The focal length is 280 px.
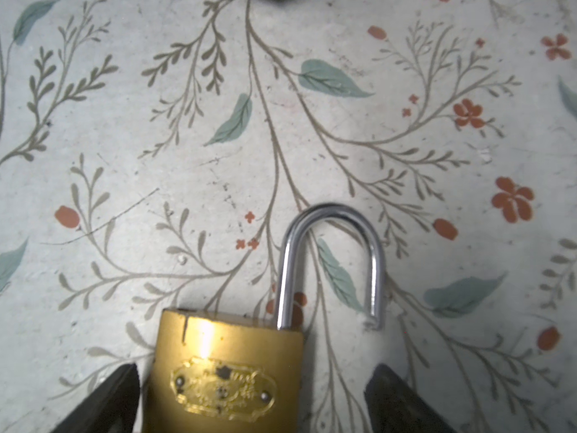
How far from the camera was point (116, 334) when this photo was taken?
3.83 inches

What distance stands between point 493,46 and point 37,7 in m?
0.204

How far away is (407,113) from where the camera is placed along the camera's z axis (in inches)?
4.89

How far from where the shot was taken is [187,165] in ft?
0.364

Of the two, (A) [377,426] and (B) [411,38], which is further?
(B) [411,38]

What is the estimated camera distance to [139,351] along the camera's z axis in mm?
97

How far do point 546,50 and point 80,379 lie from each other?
224mm

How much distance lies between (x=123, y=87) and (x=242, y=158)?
0.060m

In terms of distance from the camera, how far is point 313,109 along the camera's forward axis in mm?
121

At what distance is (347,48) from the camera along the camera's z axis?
0.127 m

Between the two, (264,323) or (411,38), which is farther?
(411,38)

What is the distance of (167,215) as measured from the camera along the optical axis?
4.20 inches

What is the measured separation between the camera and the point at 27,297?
0.096 meters

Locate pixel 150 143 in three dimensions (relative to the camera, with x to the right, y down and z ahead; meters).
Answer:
(-0.058, -0.028, 0.111)

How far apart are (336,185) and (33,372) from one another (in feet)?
0.430

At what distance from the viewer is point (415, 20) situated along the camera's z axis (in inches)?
5.22

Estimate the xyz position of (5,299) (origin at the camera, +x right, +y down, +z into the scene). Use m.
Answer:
(-0.108, 0.030, 0.095)

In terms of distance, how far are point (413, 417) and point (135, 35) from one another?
0.539 feet

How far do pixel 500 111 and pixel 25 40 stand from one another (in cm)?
20.7

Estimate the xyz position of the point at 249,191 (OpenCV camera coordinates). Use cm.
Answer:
(-1.6, -0.9, 11.2)

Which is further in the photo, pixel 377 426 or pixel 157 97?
pixel 157 97
